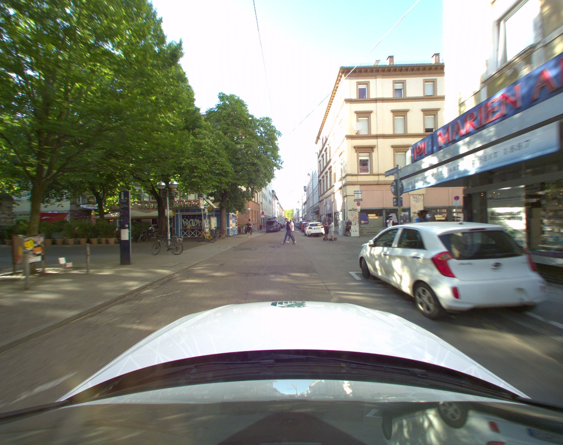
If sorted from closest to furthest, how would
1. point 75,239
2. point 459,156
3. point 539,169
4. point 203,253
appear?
point 459,156 → point 539,169 → point 203,253 → point 75,239

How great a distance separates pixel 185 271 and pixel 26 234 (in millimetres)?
5217

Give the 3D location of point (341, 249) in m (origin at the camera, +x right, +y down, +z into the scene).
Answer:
(2.99, 1.50, 11.25)

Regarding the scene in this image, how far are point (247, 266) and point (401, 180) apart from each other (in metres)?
6.00

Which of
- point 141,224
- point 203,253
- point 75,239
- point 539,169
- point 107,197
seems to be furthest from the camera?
point 141,224

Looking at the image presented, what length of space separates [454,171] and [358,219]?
1561 cm

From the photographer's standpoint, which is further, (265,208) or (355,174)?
(265,208)

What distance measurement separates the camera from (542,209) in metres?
5.22

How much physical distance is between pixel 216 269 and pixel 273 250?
4518 millimetres

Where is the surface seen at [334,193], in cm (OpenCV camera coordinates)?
(607, -343, 2607)

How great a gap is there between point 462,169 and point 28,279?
11896 millimetres

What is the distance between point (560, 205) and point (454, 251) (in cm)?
453

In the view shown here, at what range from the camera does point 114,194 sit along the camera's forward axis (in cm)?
2215

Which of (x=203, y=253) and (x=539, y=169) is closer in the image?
(x=539, y=169)

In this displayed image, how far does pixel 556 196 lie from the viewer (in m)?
5.05

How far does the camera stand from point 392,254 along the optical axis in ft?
14.0

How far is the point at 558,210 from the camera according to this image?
4.96 metres

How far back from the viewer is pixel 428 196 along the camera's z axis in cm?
2035

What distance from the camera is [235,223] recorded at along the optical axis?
25125 mm

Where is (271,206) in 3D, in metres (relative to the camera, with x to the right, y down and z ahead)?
(-4.71, -4.82, 72.00)

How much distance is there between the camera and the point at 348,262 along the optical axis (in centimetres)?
777

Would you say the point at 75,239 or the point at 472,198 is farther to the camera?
the point at 75,239

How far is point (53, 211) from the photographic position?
33.6m
